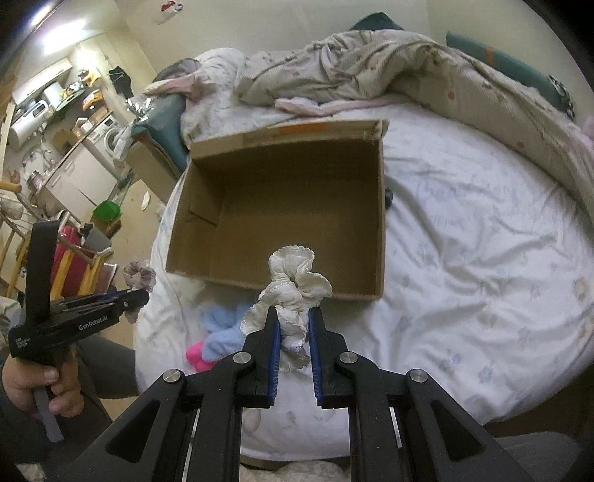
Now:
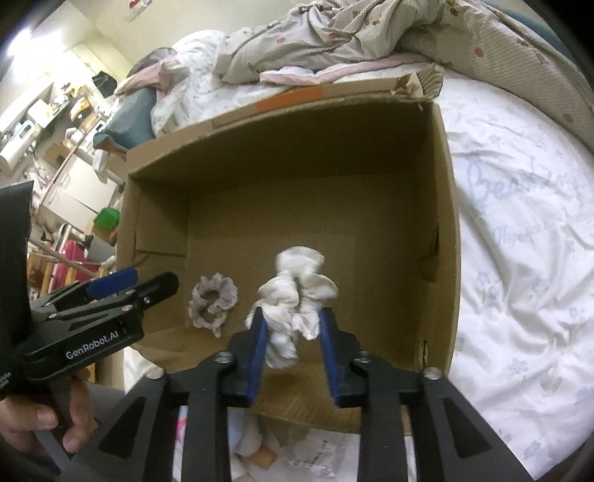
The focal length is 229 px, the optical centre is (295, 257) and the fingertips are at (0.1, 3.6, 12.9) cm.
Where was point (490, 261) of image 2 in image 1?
[429, 237]
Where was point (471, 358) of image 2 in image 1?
[416, 291]
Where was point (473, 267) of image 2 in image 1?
[416, 239]
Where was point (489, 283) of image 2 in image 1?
[427, 250]
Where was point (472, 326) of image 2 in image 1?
[415, 274]
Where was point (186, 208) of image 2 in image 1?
[222, 194]
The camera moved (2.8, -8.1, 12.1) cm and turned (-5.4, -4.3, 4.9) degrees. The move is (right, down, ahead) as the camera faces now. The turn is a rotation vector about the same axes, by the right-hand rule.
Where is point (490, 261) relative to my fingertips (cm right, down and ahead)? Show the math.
In image 1: (429, 237)
Lens distortion: too large to triangulate
Estimated depth ≈ 16.5 cm
Right of the camera ≈ 19.4 cm
Down from the camera ≈ 0.4 cm
From the fingertips = (right, down, depth) − fingertips = (19.4, 0.4, 16.5) − (0.1, 3.6, 12.9) = (19.3, -3.2, 3.6) cm
Would closing now pinch that exact spot? no
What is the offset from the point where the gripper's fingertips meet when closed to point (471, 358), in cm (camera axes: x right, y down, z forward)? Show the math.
In image 1: (416, 291)
Lens distortion: too large to triangulate
Estimated depth ≈ 13.8 cm
Right of the camera ≈ 15.1 cm
Down from the camera ≈ 8.7 cm
From the fingertips = (right, down, depth) − fingertips = (15.1, 8.7, 13.8) − (0.1, 3.6, 12.9) = (15.0, 5.1, 0.9) cm
Would closing now pinch that exact spot? no
